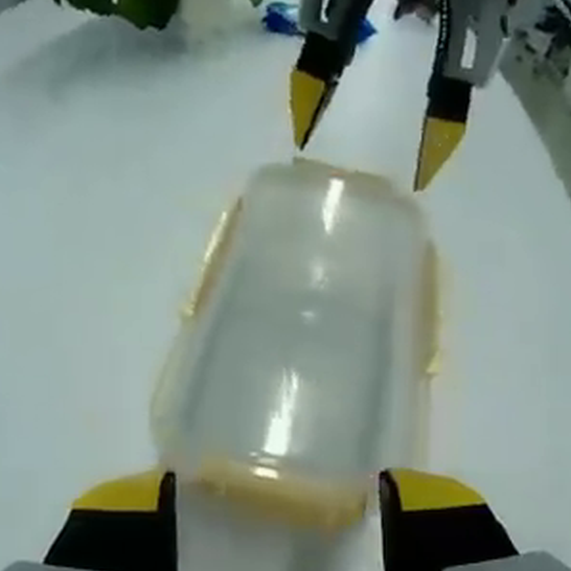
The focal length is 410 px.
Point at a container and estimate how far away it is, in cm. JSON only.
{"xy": [290, 397], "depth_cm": 22.3}
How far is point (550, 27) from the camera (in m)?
2.677
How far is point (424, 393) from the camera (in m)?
0.232
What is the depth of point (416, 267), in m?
0.291
